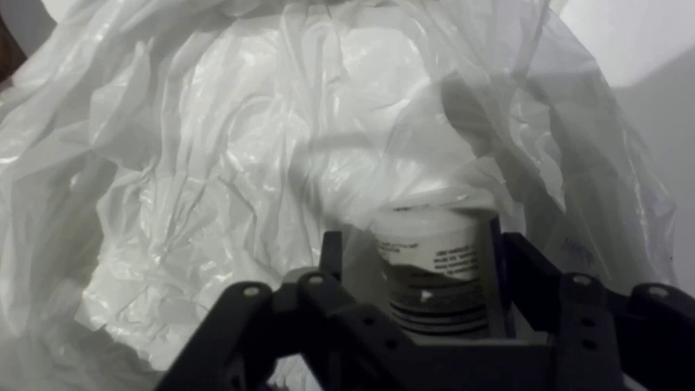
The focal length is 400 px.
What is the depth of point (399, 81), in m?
0.17
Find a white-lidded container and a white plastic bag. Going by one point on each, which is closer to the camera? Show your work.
White-lidded container: pixel (435, 228), depth ≈ 12.9 cm
White plastic bag: pixel (220, 124), depth ≈ 17.3 cm
Comparison: 12.9 < 17.3
Closer to the camera: white-lidded container
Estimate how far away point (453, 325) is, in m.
0.13
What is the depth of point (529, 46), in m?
0.12
